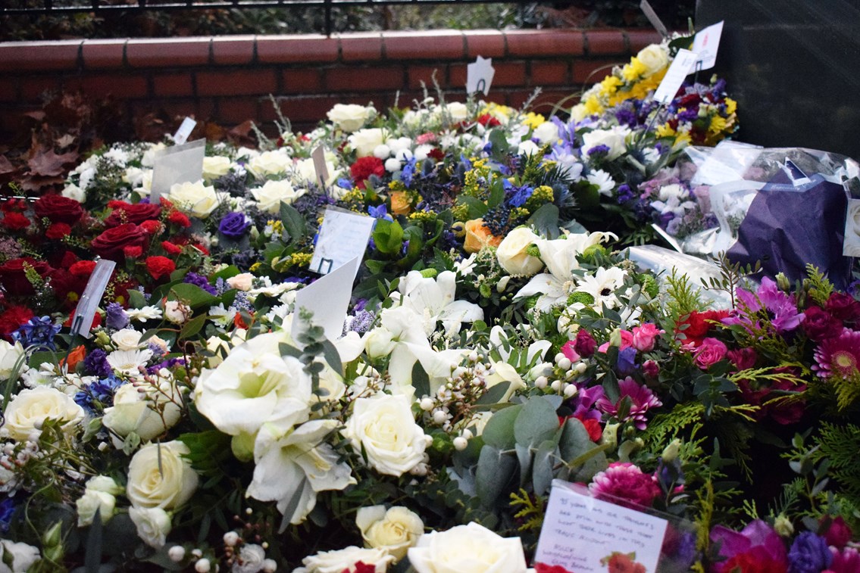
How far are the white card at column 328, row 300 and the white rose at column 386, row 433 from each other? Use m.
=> 0.156
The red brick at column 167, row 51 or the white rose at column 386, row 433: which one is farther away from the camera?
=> red brick
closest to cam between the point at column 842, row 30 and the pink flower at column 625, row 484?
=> pink flower at column 625, row 484
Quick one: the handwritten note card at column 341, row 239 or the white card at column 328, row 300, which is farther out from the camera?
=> handwritten note card
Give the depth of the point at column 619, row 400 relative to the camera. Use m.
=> 1.092
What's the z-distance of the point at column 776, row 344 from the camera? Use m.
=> 1.101
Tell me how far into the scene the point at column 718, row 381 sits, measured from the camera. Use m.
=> 1.059
